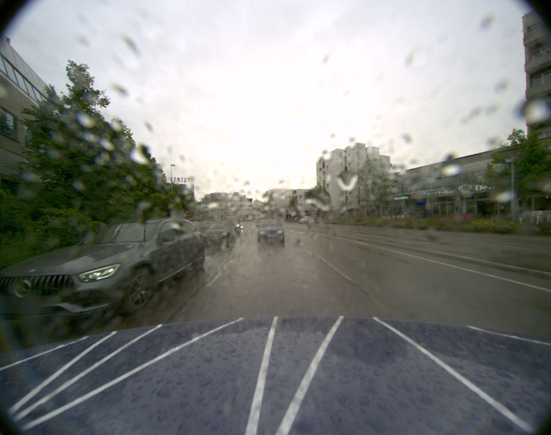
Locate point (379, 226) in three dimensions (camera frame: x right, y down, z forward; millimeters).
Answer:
(10854, 766, 20473)

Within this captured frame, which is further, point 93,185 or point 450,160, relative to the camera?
point 450,160

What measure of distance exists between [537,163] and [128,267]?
2875 cm

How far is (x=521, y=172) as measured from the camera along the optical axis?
55.0 ft

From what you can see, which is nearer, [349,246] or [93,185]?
[349,246]

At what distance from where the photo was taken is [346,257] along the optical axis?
7.59 metres

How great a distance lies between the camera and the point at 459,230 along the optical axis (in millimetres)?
13352

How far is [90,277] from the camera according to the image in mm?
2781

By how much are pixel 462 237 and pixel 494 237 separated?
1.37 meters

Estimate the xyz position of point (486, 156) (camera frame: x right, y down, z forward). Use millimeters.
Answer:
(23854, -7158, 21999)

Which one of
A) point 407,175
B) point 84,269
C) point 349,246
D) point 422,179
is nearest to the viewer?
point 84,269

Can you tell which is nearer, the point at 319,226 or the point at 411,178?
the point at 319,226

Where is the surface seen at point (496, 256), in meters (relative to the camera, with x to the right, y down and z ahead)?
(7.59, 1.26, 6.69)

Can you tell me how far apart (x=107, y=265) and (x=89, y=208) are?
15.8 metres

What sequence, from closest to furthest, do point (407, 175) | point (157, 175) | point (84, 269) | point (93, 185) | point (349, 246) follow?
point (84, 269) < point (349, 246) < point (93, 185) < point (407, 175) < point (157, 175)

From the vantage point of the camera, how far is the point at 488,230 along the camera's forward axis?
12147 millimetres

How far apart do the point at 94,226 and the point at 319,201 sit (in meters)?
43.3

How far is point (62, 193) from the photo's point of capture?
12.2 m

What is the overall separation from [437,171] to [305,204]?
37.3 meters

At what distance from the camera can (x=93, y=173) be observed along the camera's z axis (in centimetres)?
1343

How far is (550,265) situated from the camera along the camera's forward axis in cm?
547

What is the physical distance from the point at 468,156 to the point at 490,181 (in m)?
6.95

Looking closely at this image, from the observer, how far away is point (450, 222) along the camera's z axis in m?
13.9
